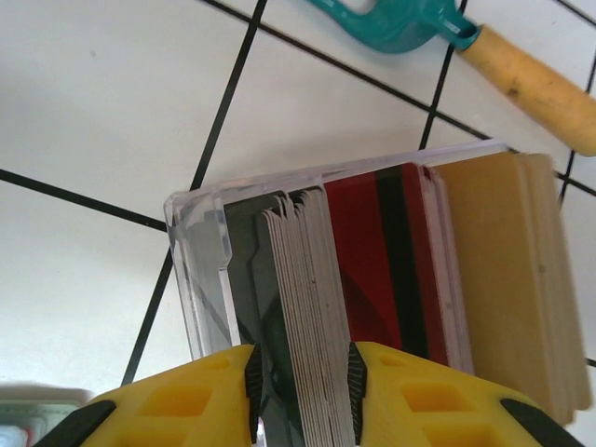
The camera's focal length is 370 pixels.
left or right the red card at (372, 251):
right
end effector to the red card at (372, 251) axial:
0.03 m
